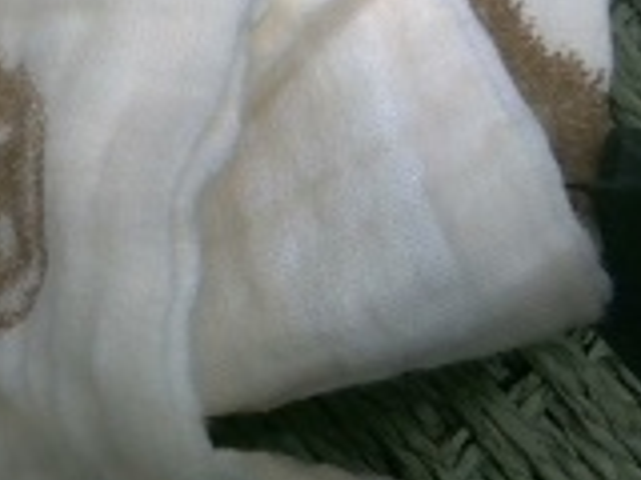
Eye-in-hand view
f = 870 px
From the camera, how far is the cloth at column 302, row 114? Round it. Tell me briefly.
Approximately 9 cm.
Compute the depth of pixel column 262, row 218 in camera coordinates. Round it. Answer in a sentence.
The depth is 9 cm.
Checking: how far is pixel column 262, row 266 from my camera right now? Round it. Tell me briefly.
9 cm, roughly.
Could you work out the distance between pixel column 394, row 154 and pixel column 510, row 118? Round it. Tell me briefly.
About 1 cm apart.
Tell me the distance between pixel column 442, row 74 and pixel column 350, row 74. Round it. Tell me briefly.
approx 1 cm
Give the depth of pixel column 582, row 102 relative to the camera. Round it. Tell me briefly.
Looks like 9 cm.
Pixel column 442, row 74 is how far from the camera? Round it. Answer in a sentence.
I'd say 9 cm.
